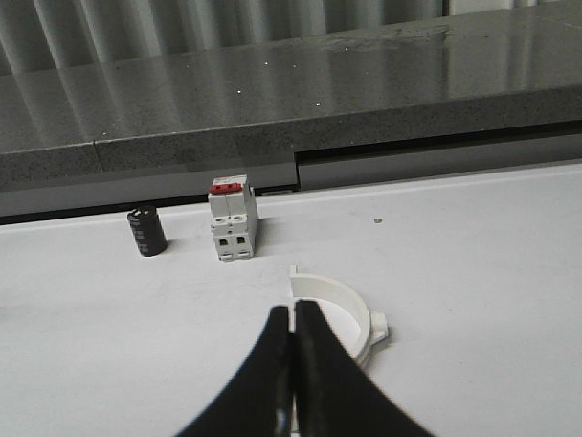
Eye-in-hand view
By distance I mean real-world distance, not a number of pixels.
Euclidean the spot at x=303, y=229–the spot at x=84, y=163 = 0.275 meters
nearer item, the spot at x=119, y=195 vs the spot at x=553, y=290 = The spot at x=553, y=290
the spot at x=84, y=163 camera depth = 0.561 meters
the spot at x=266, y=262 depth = 0.461 meters
